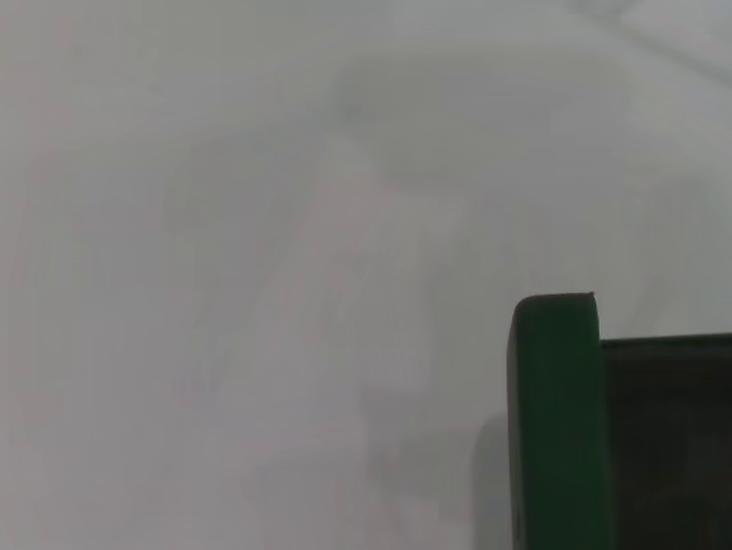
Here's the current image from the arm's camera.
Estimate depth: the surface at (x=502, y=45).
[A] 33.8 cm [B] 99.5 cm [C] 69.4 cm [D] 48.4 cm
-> [A]
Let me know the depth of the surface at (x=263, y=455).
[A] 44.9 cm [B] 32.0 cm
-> [B]
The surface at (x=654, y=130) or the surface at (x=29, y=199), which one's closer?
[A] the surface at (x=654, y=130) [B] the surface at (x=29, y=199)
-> [A]
